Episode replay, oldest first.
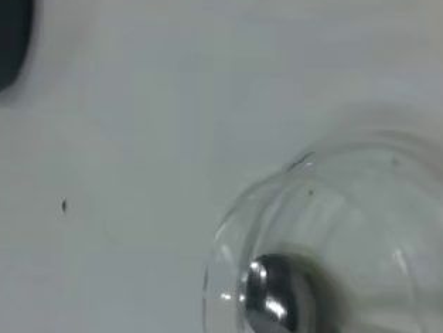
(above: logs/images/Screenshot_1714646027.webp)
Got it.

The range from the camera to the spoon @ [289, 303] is 21.8 centimeters.
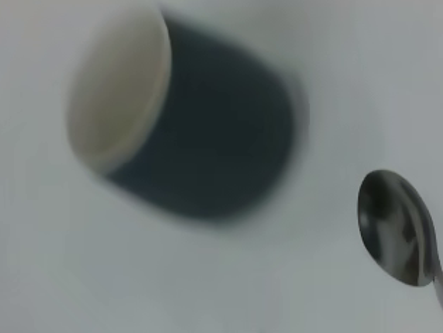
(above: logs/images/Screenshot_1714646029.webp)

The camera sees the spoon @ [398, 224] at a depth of 19.2 centimeters.
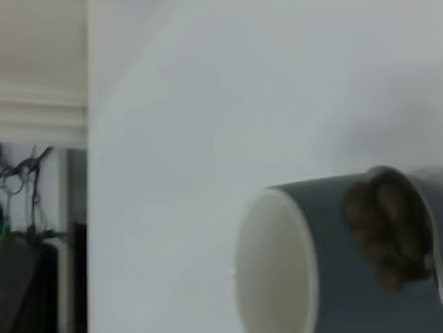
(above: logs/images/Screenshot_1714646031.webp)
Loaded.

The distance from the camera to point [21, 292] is 141.2 centimeters.
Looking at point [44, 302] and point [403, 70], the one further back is point [44, 302].
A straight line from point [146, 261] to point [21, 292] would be 69.9 centimeters long.
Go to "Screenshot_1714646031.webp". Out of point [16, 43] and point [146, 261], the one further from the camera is point [16, 43].
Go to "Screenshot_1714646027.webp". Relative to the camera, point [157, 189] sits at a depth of 28.5 centimeters.
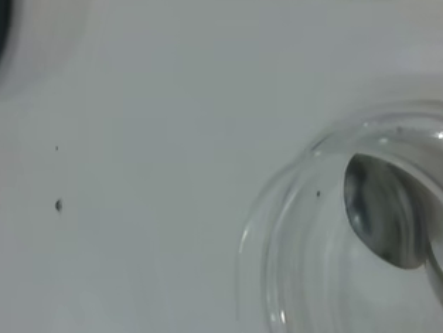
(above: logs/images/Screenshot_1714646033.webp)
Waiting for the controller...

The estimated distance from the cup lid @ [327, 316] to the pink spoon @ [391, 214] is 3.6 centimeters.
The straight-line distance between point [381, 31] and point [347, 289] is 6.4 centimeters.
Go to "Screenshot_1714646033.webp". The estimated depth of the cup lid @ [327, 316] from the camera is 22.3 centimeters.
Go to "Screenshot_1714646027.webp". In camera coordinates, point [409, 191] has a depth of 19.9 centimeters.
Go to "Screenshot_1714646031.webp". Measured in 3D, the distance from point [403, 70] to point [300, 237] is 12.4 centimeters.
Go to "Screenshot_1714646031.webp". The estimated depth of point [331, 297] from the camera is 32.8 centimeters.
